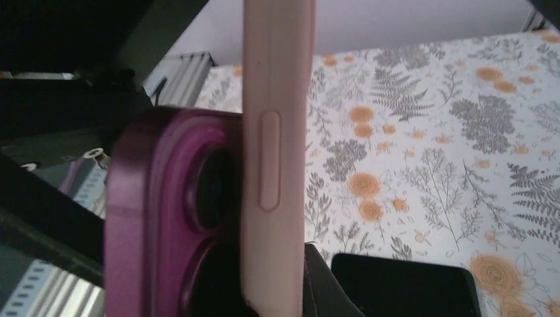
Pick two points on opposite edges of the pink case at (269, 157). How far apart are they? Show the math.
Physical span ~ 1.1 cm
Edge pixels: (244, 157), (305, 159)
Apparent span = sqrt((305 - 244)**2 + (159 - 157)**2) = 61 px
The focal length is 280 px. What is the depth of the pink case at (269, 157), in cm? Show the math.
Depth = focal length * physical span / apparent span = 280 * 1.1 / 61 = 5.0 cm
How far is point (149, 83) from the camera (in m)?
0.67
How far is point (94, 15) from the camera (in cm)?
7.5
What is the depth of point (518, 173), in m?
0.36
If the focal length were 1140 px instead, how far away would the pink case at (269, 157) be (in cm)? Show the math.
Depth = focal length * physical span / apparent span = 1140 * 1.1 / 61 = 20.6 cm
